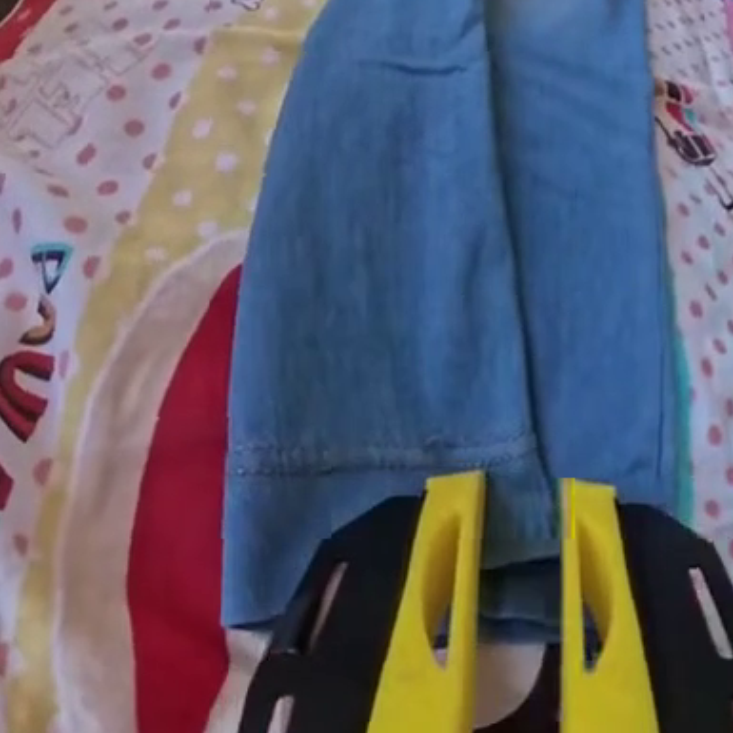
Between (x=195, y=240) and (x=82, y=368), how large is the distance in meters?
0.07

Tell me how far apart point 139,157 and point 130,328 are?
0.324 ft

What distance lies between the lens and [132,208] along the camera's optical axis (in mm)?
242

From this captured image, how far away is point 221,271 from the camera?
0.23m

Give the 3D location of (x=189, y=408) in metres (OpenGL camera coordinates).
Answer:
(-0.067, -0.013, -0.203)

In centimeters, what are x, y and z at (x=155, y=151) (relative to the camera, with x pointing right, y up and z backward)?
(-10.6, 10.6, -25.5)

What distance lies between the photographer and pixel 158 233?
236 millimetres

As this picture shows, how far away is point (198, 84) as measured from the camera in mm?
272

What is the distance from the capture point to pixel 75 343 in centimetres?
20.0

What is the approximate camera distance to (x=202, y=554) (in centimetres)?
17.8

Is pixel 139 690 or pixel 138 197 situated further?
pixel 138 197

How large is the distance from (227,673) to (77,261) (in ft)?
0.54

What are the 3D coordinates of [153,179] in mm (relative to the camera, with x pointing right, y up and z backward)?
(-103, 90, -250)

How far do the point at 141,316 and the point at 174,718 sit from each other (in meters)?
0.15

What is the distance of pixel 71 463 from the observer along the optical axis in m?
0.18

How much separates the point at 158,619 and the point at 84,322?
11.3cm

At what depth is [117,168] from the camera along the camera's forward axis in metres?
0.25

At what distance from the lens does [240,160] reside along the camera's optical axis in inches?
10.13

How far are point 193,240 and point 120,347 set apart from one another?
0.191 ft
